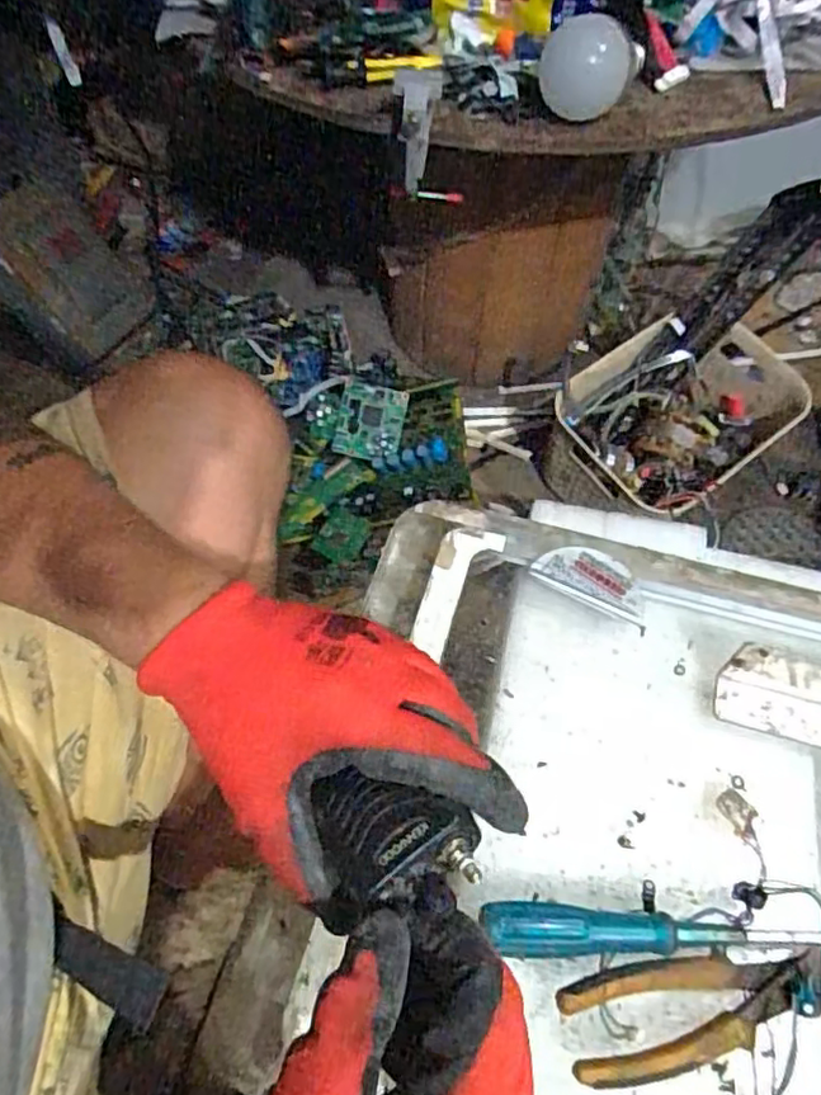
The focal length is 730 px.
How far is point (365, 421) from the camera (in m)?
0.929
